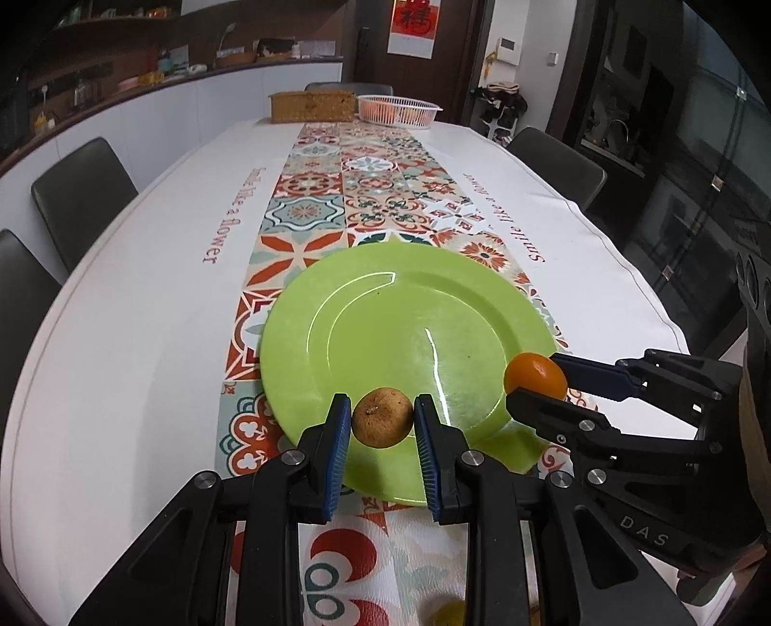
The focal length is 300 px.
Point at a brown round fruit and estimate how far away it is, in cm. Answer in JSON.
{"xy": [381, 422], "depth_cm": 11.4}
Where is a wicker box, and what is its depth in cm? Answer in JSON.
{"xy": [287, 105], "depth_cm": 65.4}
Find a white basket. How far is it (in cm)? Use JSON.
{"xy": [397, 111], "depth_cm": 69.9}
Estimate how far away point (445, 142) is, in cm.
65.9
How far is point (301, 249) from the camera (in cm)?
28.2
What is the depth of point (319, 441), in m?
0.09
